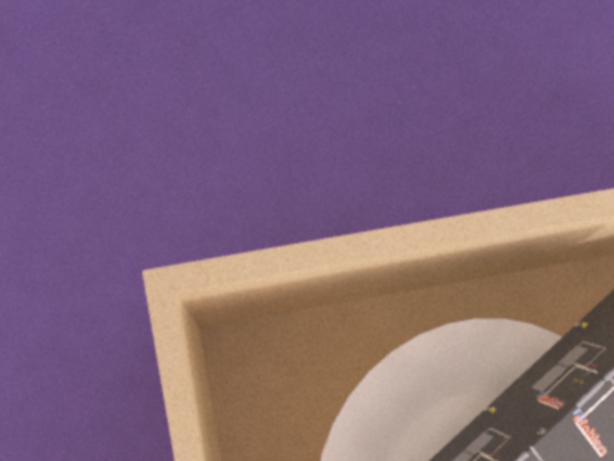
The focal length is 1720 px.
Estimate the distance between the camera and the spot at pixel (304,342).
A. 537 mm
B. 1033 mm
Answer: B
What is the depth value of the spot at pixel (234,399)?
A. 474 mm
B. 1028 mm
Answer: B
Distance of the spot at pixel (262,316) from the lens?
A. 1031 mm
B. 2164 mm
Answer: A
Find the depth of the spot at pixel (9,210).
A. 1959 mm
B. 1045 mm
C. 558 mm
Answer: B
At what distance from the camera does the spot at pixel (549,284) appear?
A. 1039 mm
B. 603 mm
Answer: A
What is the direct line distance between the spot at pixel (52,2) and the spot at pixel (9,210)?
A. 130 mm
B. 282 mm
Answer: A
